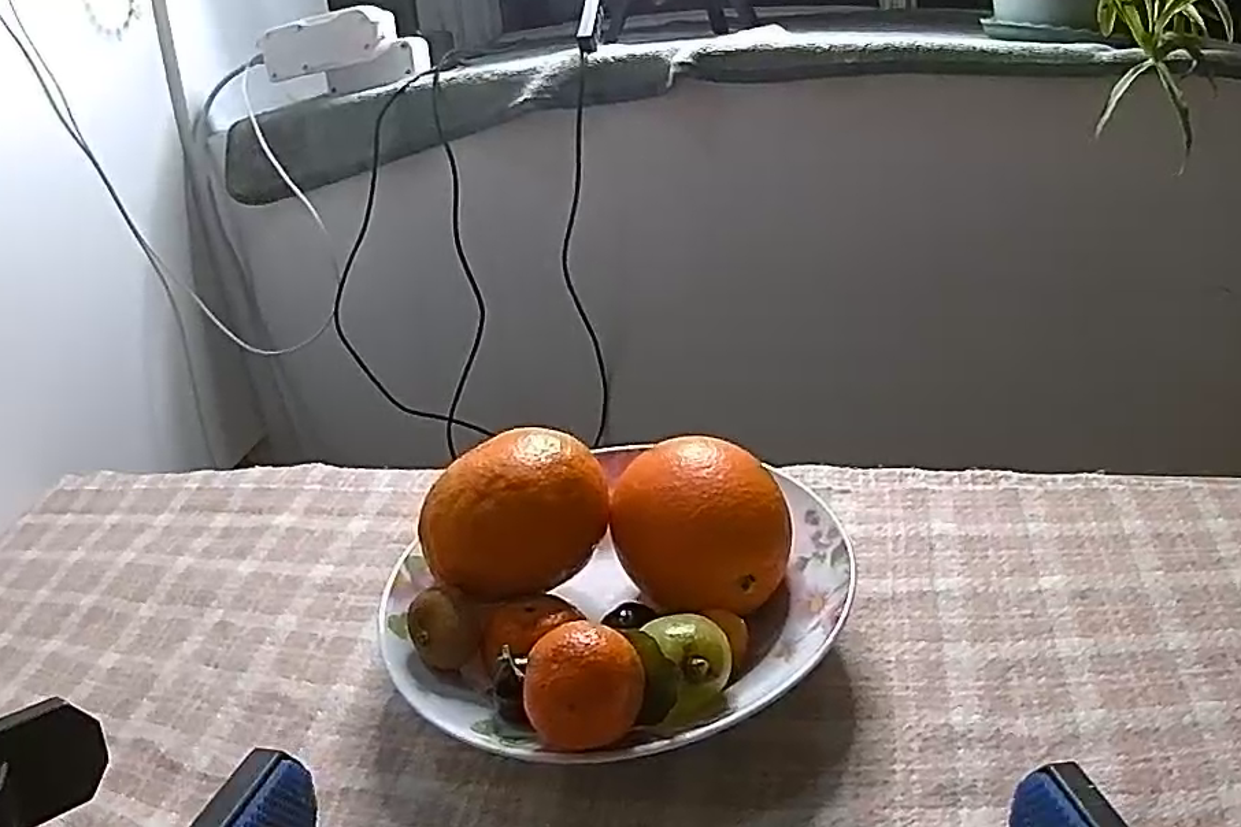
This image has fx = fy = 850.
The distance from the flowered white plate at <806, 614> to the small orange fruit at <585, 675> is 9.6 cm.
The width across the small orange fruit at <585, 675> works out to 3.4 cm.
